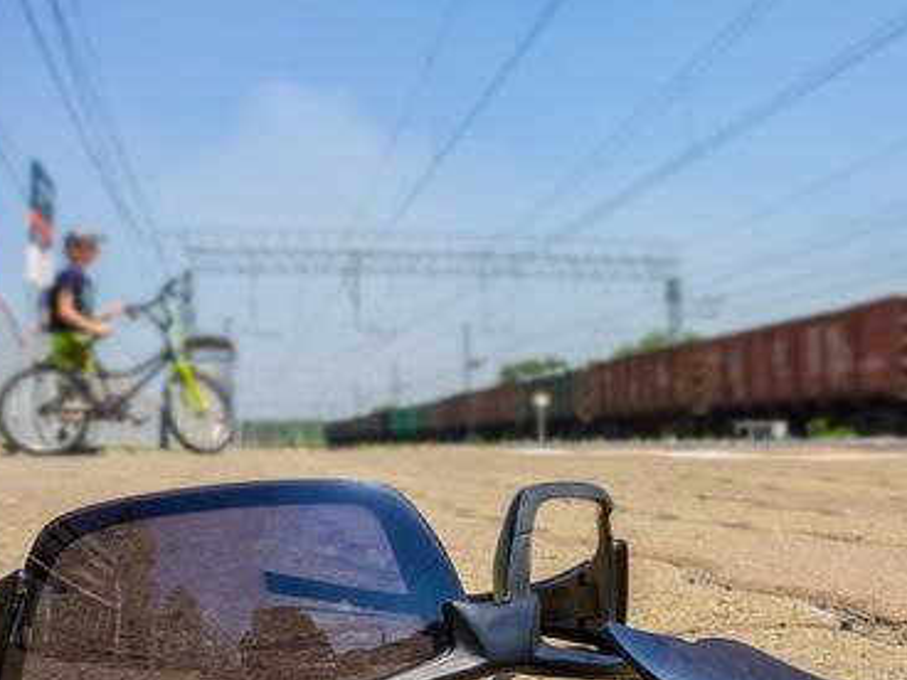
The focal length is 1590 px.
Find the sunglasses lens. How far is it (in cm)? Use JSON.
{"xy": [227, 602], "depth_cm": 20.2}
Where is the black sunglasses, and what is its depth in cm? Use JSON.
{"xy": [351, 629], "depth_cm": 19.9}
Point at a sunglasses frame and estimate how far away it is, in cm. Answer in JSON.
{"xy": [464, 619], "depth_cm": 19.3}
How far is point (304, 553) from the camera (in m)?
0.206
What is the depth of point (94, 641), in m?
0.201
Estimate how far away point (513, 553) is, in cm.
20.1
